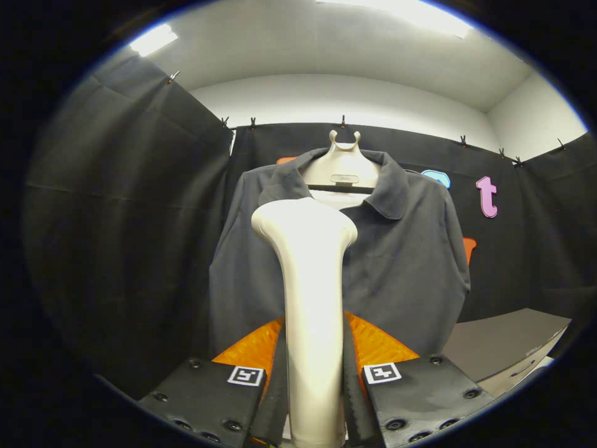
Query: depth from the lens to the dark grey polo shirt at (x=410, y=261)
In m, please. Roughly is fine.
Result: 0.29
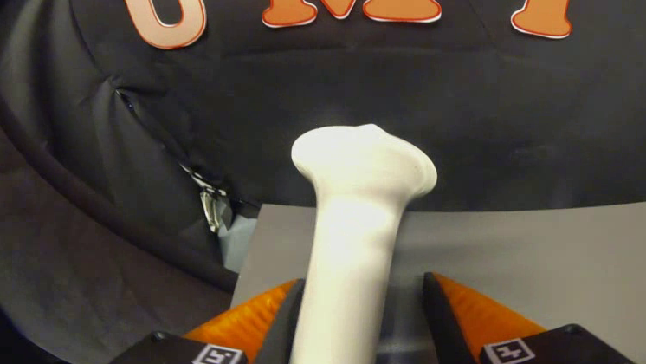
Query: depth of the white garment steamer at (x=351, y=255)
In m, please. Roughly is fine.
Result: 0.14
